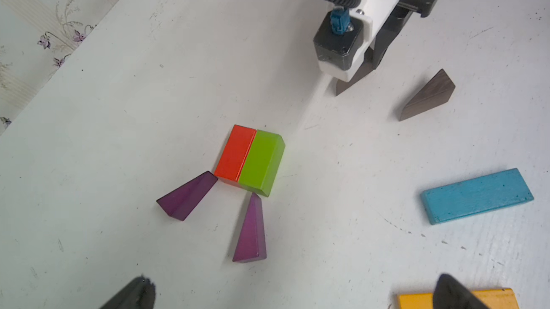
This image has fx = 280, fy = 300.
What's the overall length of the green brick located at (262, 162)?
Approximately 6.1 centimetres
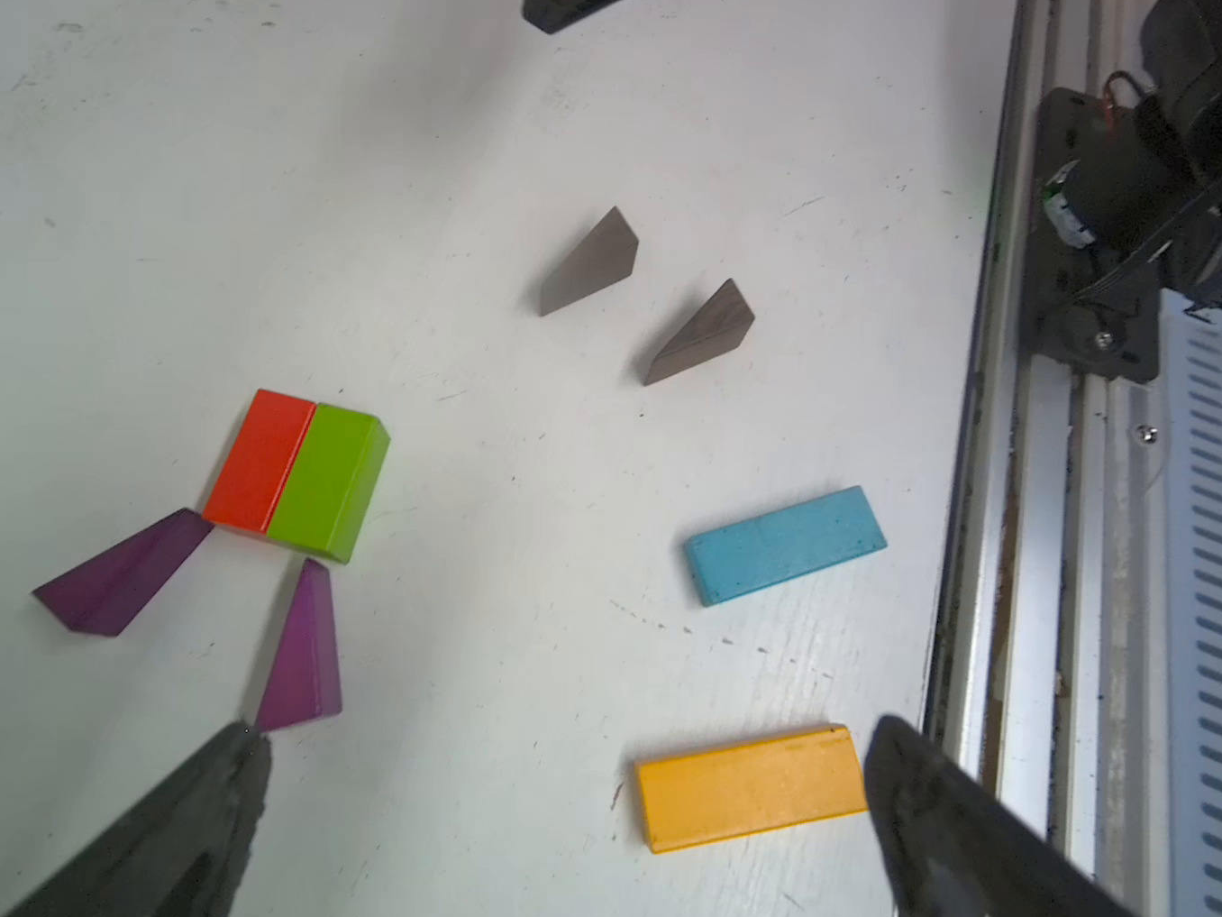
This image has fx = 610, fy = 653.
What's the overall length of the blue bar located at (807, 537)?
Approximately 9.2 centimetres
